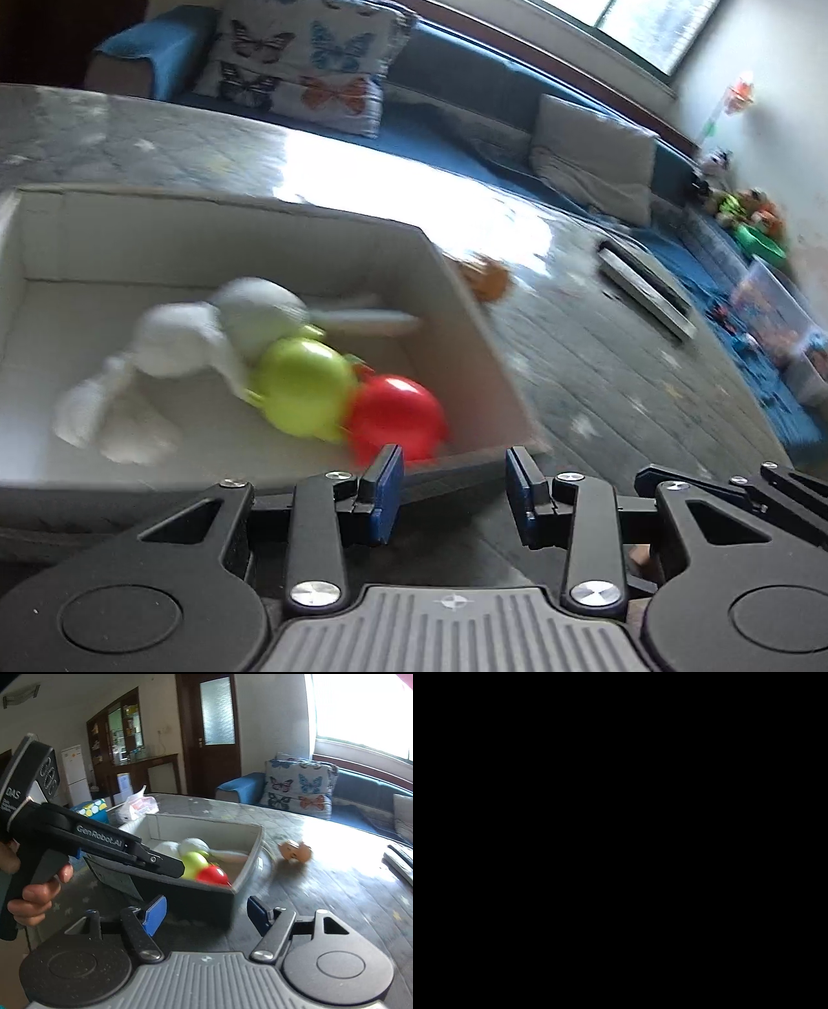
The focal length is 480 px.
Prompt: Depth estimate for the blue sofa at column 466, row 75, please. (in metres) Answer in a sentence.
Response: That's 1.680 m.

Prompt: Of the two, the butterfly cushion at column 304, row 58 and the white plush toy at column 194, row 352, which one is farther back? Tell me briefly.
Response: Probably the butterfly cushion.

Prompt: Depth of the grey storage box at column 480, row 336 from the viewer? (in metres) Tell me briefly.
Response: 0.270 m from the camera.

